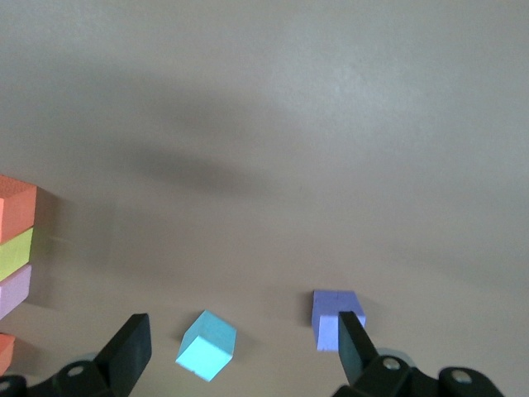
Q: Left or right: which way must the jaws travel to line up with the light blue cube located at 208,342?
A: left
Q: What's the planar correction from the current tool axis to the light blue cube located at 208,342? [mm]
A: left by 68 millimeters, down by 174 millimeters
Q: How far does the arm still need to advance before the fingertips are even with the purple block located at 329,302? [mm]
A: 283 millimeters
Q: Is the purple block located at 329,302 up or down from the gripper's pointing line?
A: down
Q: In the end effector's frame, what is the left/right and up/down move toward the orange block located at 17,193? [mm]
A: left by 306 millimeters, up by 39 millimeters
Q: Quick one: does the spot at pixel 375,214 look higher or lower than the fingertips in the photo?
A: higher
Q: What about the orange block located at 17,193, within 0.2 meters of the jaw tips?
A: no
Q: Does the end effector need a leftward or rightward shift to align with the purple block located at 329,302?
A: right
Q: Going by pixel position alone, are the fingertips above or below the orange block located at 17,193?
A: below
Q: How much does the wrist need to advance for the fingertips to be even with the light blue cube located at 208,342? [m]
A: 0.267 meters
